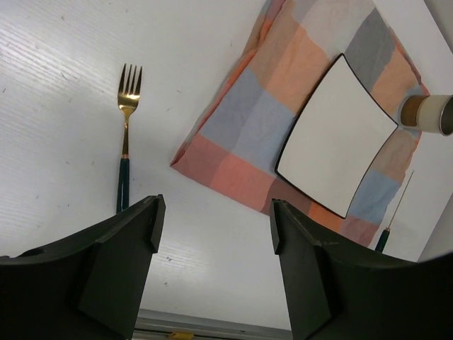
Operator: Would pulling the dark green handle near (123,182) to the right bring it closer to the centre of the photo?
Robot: Yes.
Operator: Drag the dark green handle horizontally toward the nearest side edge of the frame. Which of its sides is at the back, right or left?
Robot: Right.
